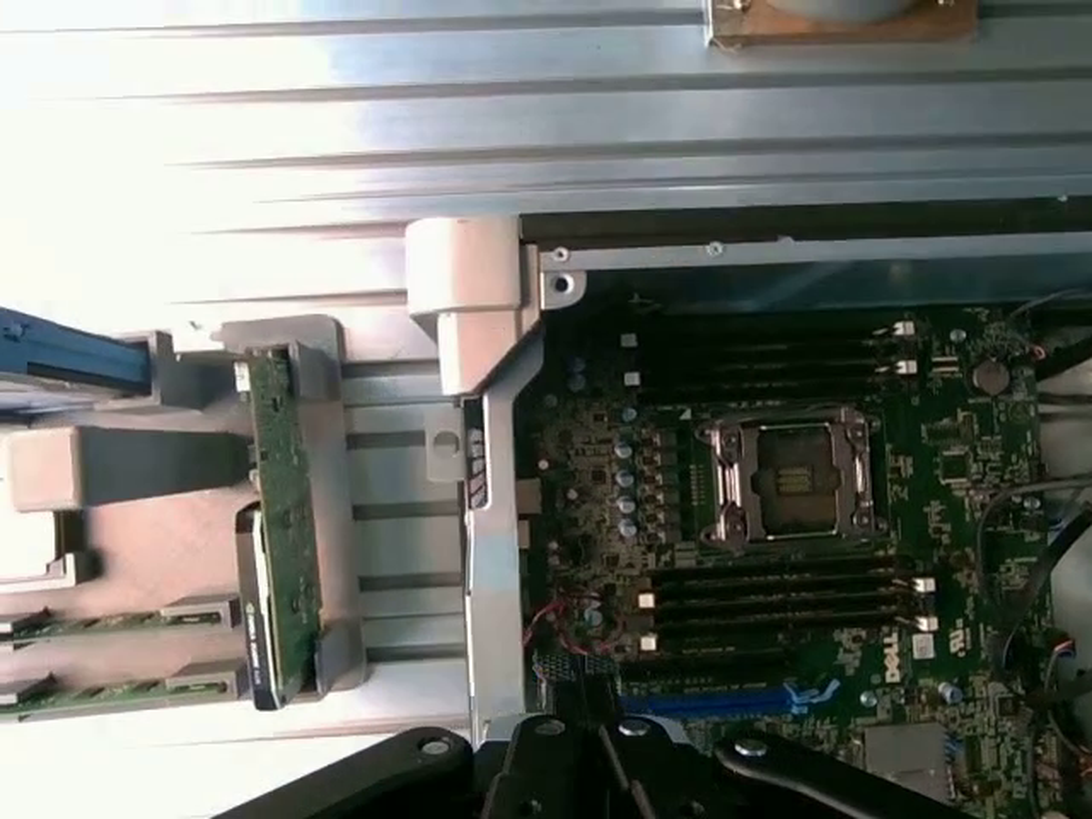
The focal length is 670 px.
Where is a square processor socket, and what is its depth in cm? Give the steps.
Location: (794, 470)
Edges: (715, 485), (870, 470)
Size in pixels = sqrt((870 - 715)^2 + (485 - 470)^2) = 156 px
Physical size: about 8.5 cm
Depth = focal length * physical size / size in pixels = 670 * 8.5 / 156 = 36.5 cm
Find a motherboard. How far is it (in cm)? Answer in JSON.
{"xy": [763, 490], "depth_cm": 36.1}
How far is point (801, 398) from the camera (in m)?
0.364
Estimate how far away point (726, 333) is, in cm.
36.5
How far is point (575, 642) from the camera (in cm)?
35.9
